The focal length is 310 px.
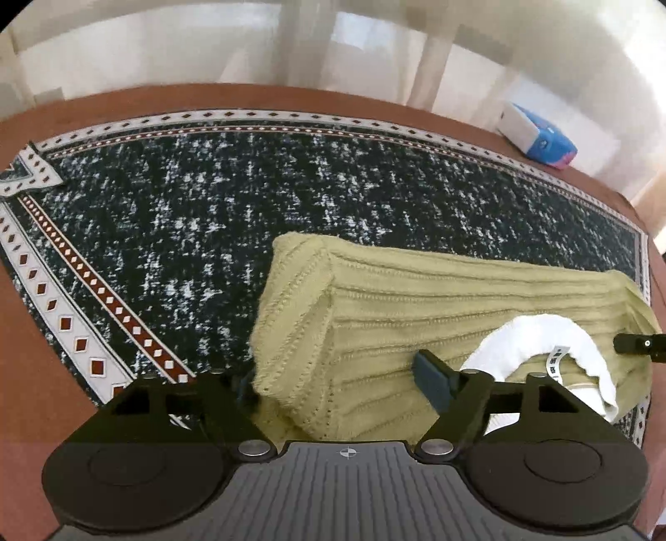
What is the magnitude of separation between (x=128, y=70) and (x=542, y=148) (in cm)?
61.9

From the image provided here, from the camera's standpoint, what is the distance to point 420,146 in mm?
310

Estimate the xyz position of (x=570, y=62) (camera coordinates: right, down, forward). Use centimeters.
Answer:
(36.8, -36.8, 31.0)

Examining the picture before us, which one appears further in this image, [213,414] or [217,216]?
[217,216]

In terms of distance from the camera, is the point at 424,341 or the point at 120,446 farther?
the point at 424,341

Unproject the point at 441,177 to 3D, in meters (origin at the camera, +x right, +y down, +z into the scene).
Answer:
(0.095, -0.108, 0.289)

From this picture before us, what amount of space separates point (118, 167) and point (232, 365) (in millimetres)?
201

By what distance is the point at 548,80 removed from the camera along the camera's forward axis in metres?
0.353

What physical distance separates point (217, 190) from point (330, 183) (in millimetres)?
89

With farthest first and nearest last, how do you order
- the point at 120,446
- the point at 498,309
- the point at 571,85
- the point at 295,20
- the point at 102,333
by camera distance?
the point at 571,85
the point at 295,20
the point at 498,309
the point at 102,333
the point at 120,446

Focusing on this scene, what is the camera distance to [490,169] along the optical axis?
332mm

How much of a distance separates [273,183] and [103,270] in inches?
5.54

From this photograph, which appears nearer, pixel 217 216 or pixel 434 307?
pixel 434 307

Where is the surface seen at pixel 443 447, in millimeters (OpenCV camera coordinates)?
(21, 36, 60)

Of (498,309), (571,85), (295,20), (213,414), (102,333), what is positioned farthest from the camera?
(571,85)

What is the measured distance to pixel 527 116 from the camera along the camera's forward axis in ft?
1.259

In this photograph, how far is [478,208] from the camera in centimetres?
27.8

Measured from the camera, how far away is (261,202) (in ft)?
0.699

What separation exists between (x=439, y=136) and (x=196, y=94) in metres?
0.297

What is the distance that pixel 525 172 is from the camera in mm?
365

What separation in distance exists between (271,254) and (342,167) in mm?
112

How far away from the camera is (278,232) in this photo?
203 mm

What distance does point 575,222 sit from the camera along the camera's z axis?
1.129ft
